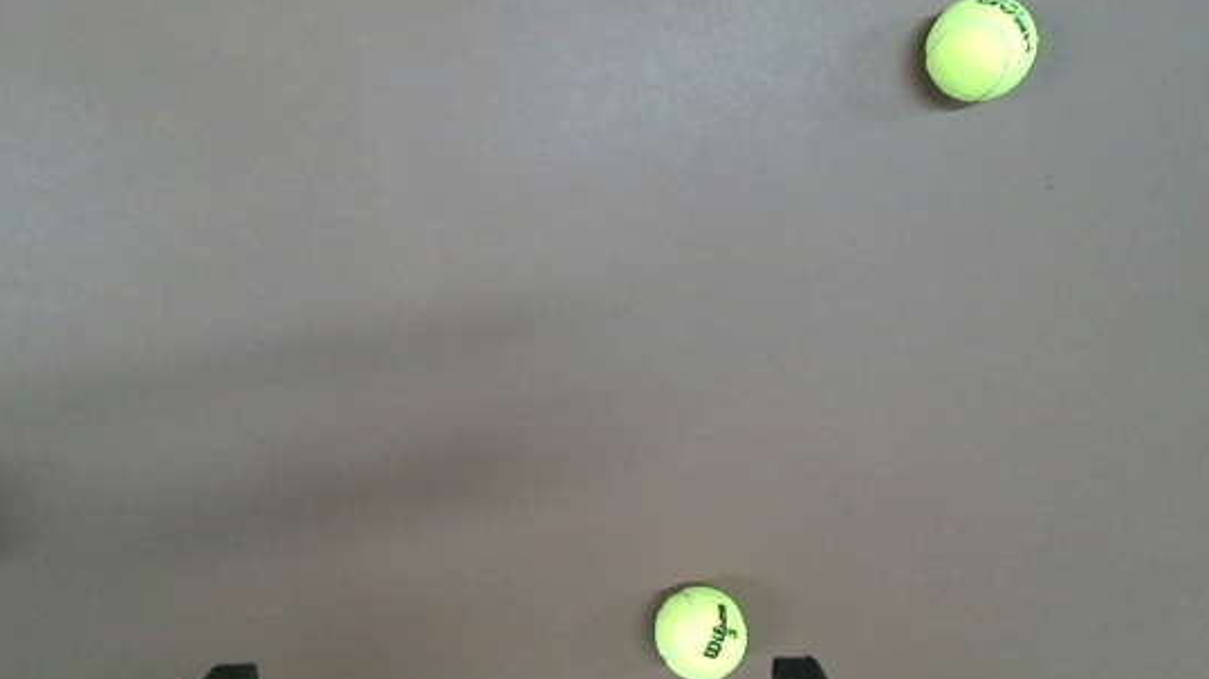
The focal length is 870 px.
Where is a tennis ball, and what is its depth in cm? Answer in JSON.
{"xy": [981, 50], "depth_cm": 54.7}
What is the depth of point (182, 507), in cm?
66.7
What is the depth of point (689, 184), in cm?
61.7
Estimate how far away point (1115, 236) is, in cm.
62.5
